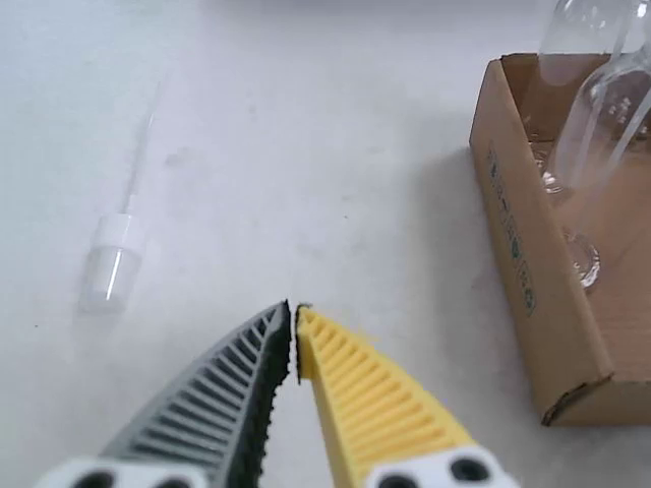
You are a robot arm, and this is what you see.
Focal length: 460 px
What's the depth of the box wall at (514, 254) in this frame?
23.5 centimetres or so.
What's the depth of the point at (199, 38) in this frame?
40.7 centimetres or so.
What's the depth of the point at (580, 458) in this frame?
20.0 centimetres or so.
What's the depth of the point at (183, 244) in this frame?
27.3 centimetres or so.
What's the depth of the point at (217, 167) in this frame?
31.2 centimetres or so.
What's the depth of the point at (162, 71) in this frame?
37.9 centimetres or so.
